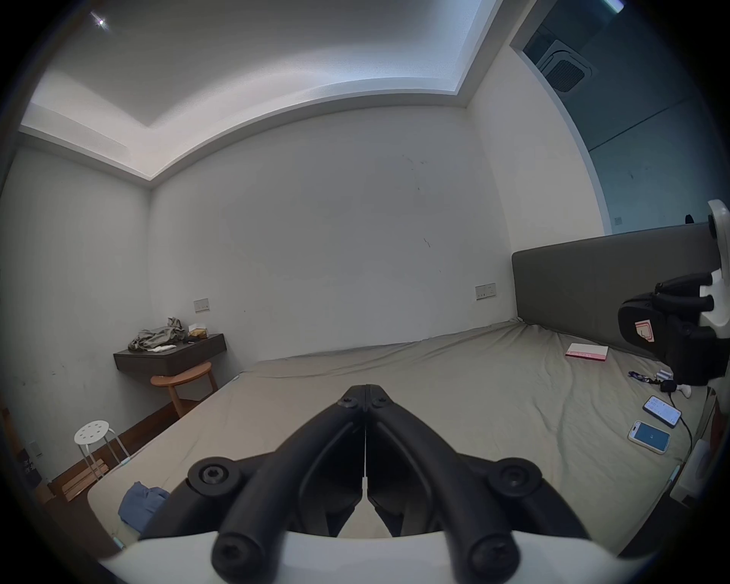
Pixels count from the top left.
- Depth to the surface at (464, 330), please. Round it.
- About 1.4 m.
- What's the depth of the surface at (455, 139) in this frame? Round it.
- About 1.3 m.
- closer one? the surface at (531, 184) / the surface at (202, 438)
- The surface at (202, 438).
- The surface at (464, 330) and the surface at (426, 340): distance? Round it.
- About 0.3 m.
